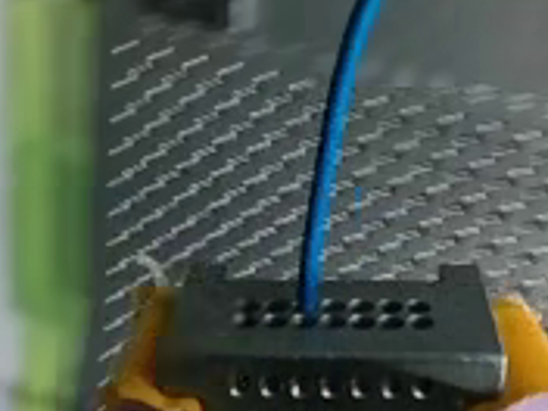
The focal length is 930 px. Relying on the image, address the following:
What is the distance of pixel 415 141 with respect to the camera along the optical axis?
0.485 m

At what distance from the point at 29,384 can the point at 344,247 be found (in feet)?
0.796

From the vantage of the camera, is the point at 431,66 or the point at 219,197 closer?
the point at 431,66

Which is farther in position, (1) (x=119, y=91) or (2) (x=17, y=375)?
(2) (x=17, y=375)

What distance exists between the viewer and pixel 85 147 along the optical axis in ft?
1.783

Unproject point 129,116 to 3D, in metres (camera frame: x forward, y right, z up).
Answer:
(0.528, -0.081, 0.050)

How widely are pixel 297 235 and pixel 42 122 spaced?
0.161 meters

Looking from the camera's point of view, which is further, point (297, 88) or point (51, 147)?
point (51, 147)

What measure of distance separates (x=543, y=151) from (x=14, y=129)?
0.299 m

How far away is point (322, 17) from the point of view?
1.557 ft

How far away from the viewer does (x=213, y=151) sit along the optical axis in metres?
0.521

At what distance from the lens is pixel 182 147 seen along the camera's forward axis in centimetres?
52.6

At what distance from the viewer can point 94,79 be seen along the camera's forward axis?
525 millimetres

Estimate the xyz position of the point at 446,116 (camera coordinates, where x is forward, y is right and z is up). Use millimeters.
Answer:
(475, 89, 45)

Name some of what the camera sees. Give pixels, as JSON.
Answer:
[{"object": "blue cable", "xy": [359, 51]}, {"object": "grey connector", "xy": [334, 340]}]

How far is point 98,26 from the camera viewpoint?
0.512 meters

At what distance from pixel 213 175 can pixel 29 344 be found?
0.596 feet

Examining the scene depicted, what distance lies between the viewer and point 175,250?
55.2 cm
